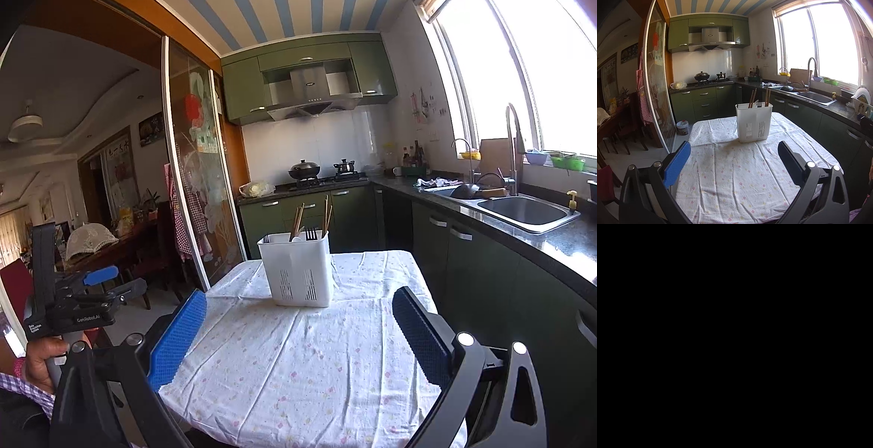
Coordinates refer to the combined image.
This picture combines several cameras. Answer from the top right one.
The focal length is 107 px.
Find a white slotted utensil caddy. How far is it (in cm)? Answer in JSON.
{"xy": [753, 122], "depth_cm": 40.5}
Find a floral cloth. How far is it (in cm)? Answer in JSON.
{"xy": [735, 172], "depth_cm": 29.9}
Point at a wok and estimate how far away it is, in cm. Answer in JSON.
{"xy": [702, 76], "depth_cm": 190.1}
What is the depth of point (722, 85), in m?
1.943
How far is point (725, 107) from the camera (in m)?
2.126
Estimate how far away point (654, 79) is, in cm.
99.7
